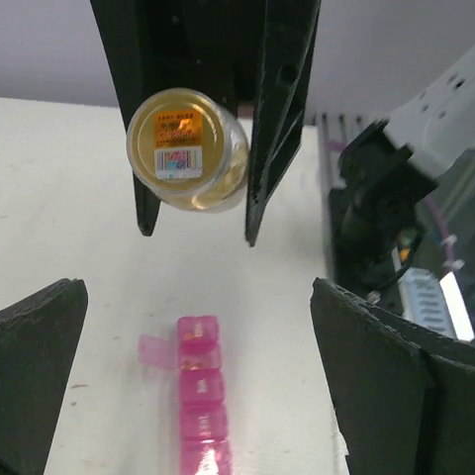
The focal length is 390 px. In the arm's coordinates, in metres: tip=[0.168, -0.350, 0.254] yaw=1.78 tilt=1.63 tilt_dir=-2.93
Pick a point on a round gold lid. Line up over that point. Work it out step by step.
Round gold lid: at (178, 143)
Where the gripper would land: (203, 448)
Gap right in the image ≈ -0.006 m
Gap up in the image ≈ 0.036 m
Image right, in the arm's axes = (cos(yaw), sin(yaw)) = (cos(1.78), sin(1.78)) = (-0.208, 0.978)
Image up, in the arm's axes = (-sin(yaw), cos(yaw)) = (-0.978, -0.208)
Move = gap right × image right + gap up × image up = -0.006 × (-0.208, 0.978) + 0.036 × (-0.978, -0.208) = (-0.034, -0.013) m
Goal = tip + move = (0.168, -0.350) + (-0.034, -0.013) = (0.134, -0.363) m
Distance to move = √((-0.034)² + (-0.013)²) = 0.036 m
Lined up already (within 0.02 m)? 0.036 ≥ 0.02, so no
